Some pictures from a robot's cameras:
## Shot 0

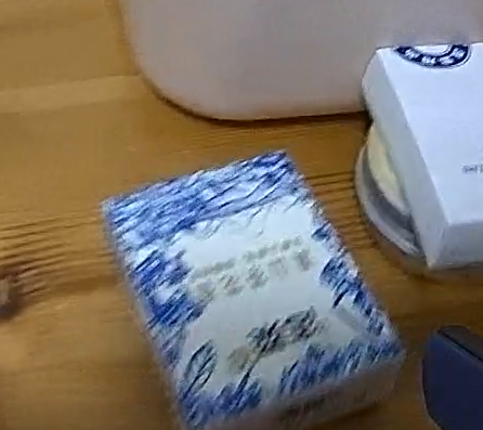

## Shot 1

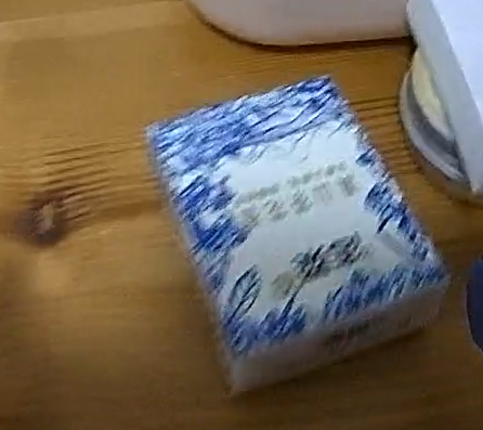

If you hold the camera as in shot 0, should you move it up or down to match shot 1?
down

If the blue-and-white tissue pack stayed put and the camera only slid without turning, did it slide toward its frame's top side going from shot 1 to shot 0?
yes

